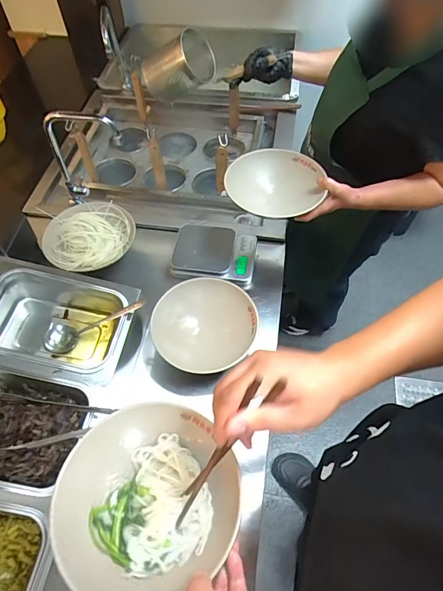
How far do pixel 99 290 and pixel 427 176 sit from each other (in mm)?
708

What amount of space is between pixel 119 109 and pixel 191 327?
87.5 cm

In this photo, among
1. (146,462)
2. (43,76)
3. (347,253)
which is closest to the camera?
(146,462)

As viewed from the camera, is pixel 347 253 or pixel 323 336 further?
pixel 323 336

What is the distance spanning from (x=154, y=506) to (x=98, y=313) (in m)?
0.44

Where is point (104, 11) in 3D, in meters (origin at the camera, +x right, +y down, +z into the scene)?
(-0.299, -0.728, 0.999)

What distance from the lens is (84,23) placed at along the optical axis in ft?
4.56

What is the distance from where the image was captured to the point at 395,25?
2.485ft

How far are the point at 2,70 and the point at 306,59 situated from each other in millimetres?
1219

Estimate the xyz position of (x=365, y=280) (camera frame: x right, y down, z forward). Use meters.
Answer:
(0.708, -0.076, 1.914)

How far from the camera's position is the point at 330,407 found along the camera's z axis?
0.36 meters

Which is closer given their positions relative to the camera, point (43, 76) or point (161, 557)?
point (161, 557)

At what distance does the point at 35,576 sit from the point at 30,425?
0.654ft

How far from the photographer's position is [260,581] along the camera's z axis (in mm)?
1247

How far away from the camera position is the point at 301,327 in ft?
5.76

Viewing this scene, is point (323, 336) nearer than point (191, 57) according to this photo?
No

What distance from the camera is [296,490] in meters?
1.35

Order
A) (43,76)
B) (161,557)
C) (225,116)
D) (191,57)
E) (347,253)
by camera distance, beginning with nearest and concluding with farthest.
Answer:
(161,557), (191,57), (347,253), (225,116), (43,76)

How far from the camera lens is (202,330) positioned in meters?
0.77

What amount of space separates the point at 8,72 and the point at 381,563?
191.8 cm

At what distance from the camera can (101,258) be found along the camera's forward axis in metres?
0.90

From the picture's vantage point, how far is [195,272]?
89.4 centimetres

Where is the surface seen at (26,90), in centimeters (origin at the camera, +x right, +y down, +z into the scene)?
(-81.6, -85.9, 162.8)
